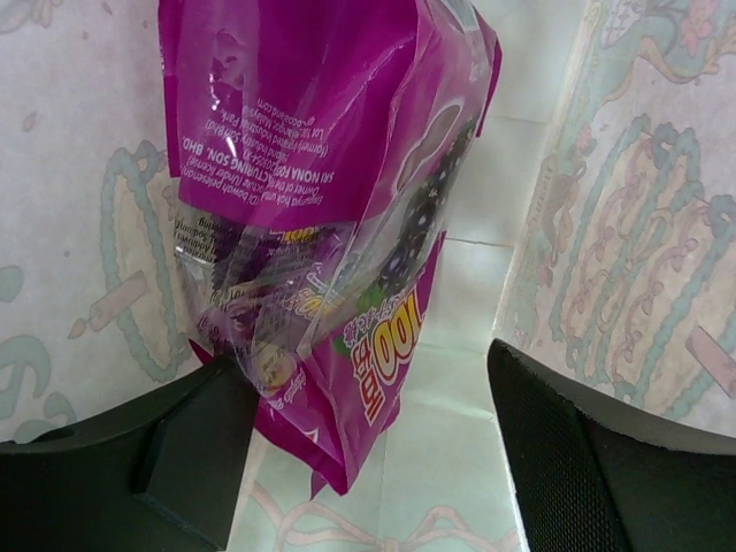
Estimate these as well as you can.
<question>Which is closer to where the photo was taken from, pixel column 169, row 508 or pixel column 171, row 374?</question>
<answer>pixel column 169, row 508</answer>
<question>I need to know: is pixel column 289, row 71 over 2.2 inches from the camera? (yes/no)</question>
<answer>Yes</answer>
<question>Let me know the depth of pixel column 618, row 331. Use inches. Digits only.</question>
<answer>5.7</answer>
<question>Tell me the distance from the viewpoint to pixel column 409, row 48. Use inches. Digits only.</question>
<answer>3.5</answer>
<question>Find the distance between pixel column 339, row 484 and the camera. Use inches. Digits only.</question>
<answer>6.3</answer>
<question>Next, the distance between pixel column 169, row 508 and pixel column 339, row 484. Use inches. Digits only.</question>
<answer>3.5</answer>
